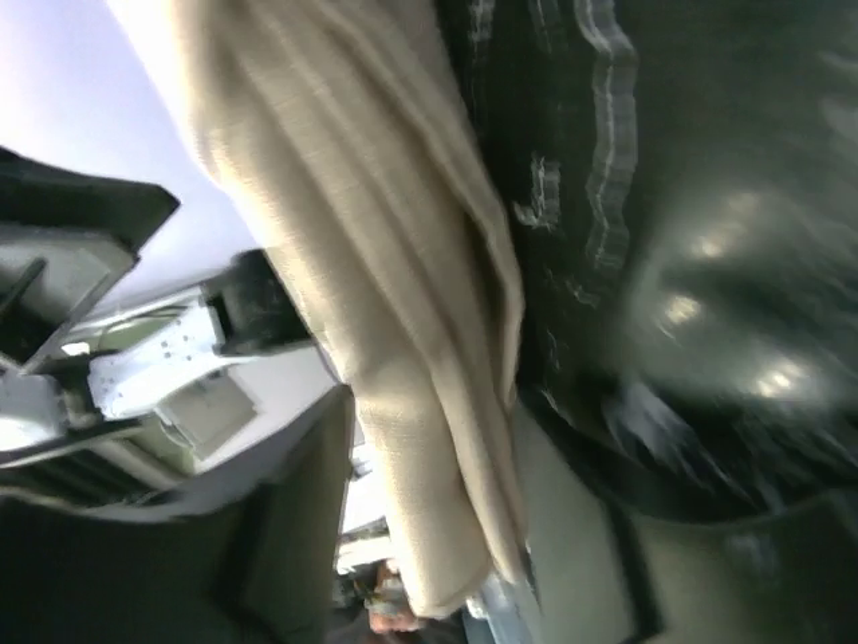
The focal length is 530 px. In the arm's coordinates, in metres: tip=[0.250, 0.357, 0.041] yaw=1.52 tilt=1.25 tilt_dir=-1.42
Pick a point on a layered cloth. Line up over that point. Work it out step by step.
Layered cloth: pixel (374, 242)
Spot straight below the gripper: (527, 363)
Error right in the picture: about -0.022 m
Error up in the picture: about 0.045 m
Picture right, in the arm's axes = (cos(yaw), sin(yaw)) = (cos(1.52), sin(1.52)) = (0.051, 0.999)
Picture up, in the arm's axes = (-sin(yaw), cos(yaw)) = (-0.999, 0.051)
Move = error right * picture right + error up * picture up = -0.022 * (0.051, 0.999) + 0.045 * (-0.999, 0.051) = (-0.046, -0.020) m
Target = tip + move = (0.250, 0.357) + (-0.046, -0.020) = (0.204, 0.337) m
Distance to move = sqrt((-0.046)^2 + (-0.020)^2) = 0.050 m
Already lined up (within 0.02 m)? 0.050 >= 0.02, so no
